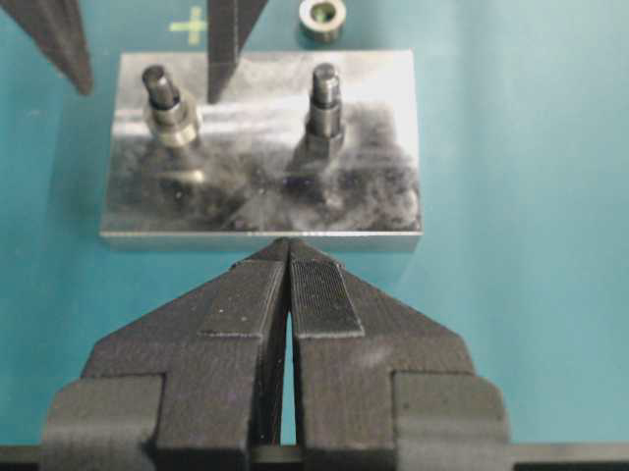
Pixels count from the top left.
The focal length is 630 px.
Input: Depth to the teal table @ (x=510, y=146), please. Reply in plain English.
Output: That's 31.9 centimeters.
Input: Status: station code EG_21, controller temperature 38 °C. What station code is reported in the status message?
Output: The reported station code is EG_21.
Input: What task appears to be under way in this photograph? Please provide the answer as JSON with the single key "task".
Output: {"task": "placing ring-shaped parts onto the upright pegs of a metal block"}
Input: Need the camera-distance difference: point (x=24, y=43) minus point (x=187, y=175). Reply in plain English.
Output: Around 5.3 centimeters deeper.
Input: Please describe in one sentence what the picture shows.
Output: The picture shows dark gripper jaws in front of a shiny metal block with two upright pegs on a teal surface, with a small ring-shaped part beyond the block and other dark, blurred finger-like parts at the upper left.
